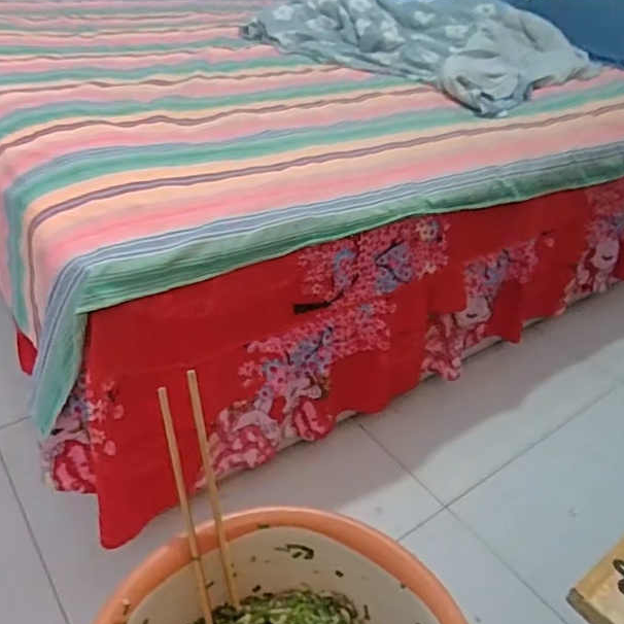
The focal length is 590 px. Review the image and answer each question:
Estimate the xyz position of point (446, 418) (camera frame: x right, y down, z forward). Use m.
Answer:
(0.271, 0.215, 1.199)

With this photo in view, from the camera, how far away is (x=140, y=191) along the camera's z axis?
2.718 feet

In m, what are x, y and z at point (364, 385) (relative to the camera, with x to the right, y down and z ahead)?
(0.093, 0.132, 1.061)

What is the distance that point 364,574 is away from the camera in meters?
0.53

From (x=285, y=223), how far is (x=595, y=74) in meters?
1.37

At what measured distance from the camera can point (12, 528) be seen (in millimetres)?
948

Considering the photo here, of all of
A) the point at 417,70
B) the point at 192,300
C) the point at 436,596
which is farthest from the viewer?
the point at 417,70

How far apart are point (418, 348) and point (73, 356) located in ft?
2.09

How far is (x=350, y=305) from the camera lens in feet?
3.19

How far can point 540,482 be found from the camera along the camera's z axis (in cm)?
110.0

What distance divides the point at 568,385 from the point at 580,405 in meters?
0.07

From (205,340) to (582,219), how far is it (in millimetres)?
954

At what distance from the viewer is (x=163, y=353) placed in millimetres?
773

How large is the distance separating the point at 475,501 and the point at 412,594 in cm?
61.4

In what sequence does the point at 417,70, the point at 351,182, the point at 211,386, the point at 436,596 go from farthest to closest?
the point at 417,70
the point at 351,182
the point at 211,386
the point at 436,596

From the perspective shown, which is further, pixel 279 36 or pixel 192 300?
pixel 279 36

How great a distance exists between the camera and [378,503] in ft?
3.41

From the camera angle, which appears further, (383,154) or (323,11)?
(323,11)

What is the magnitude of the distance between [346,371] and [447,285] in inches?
10.19

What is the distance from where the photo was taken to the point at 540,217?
47.37 inches

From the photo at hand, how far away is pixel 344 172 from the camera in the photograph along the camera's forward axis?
982 mm

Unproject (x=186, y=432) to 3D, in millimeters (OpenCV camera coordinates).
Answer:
(-180, 174, 855)

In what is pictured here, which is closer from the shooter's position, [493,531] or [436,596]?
[436,596]
